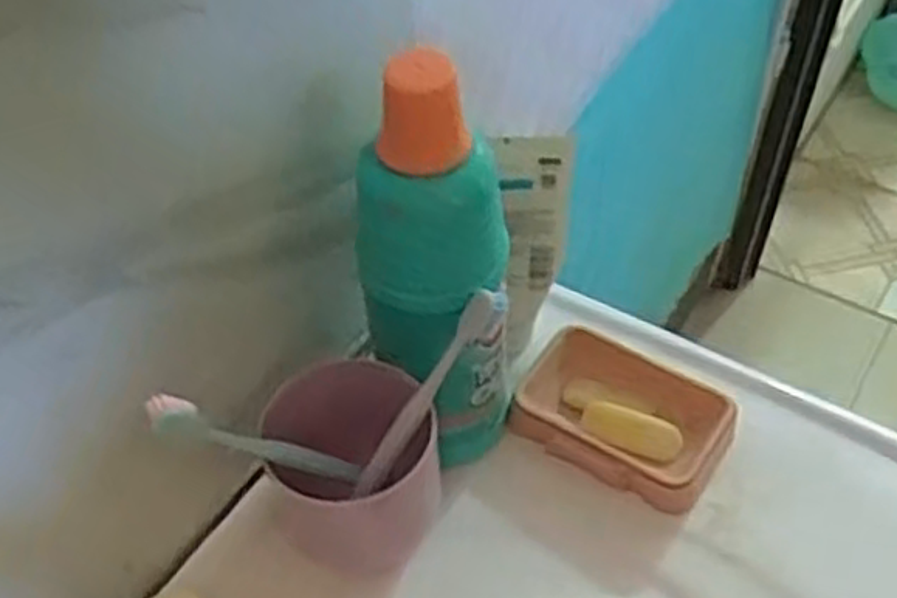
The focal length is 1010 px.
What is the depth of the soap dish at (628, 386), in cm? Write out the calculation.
Opposite edges: (529, 368), (717, 465)
Real size ≈ 12.4 cm
Size in pixels = √((717 − 529)² + (465 − 368)²) = 212 px
Depth = focal length × real size ÷ size in pixels = 1010 × 12.4 ÷ 212 = 59.1 cm
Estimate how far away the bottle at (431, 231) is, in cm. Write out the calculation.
Opposite edges: (446, 56), (444, 468)
Real size ≈ 20.1 cm
Size in pixels = √((446 − 444)² + (468 − 56)²) = 412 px
Depth = focal length × real size ÷ size in pixels = 1010 × 20.1 ÷ 412 = 49.3 cm
